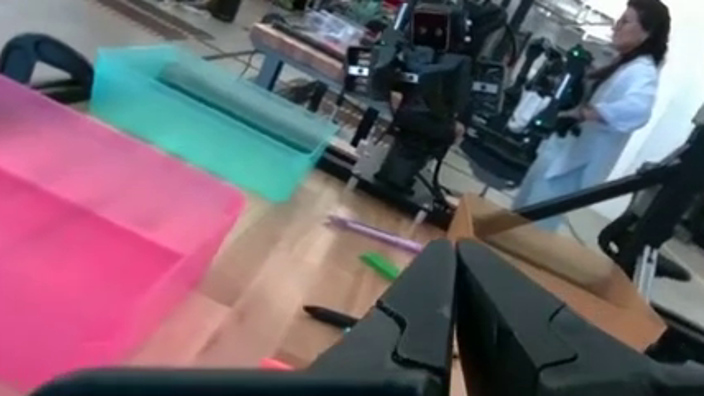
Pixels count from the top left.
How far from the tips of my gripper is the pink rectangular plastic bin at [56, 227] (inches)? No need to be exact. Reply in plain English. It's 15 inches.
